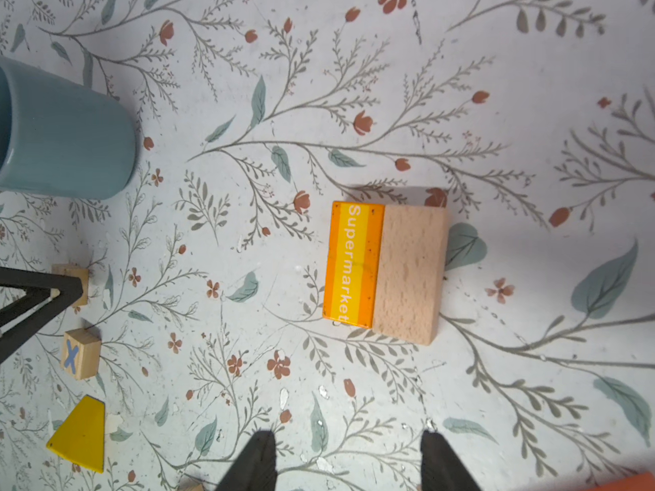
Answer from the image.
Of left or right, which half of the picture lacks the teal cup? right
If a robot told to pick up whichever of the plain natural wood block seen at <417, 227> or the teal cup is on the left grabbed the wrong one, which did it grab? the plain natural wood block
